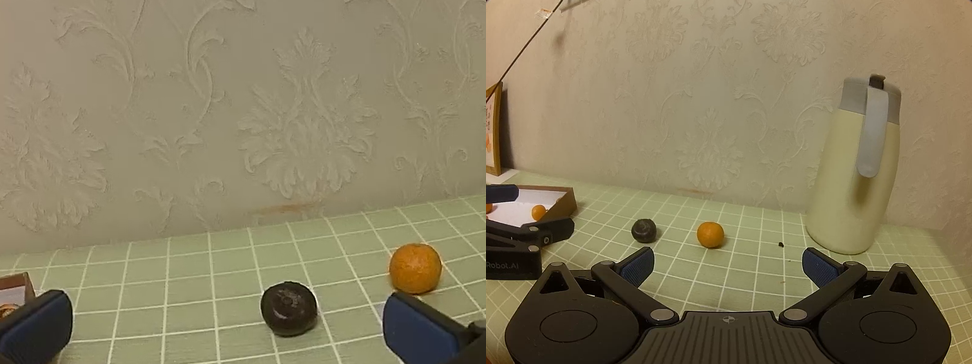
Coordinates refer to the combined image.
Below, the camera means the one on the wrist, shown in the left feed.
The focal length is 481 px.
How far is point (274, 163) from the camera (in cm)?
47.8
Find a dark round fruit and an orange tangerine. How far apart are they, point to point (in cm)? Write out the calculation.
Dark round fruit: at (289, 308), depth ~ 31.5 cm
Orange tangerine: at (414, 268), depth ~ 33.1 cm
Difference across the image ~ 9.8 cm
Depth difference = 33.1 - 31.5 = 1.6 cm
Straight-line distance = sqrt(difference across the image**2 + depth difference**2) = sqrt(9.8**2 + 1.6**2) = 9.9 cm
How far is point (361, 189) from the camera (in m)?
0.496
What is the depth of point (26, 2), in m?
0.400
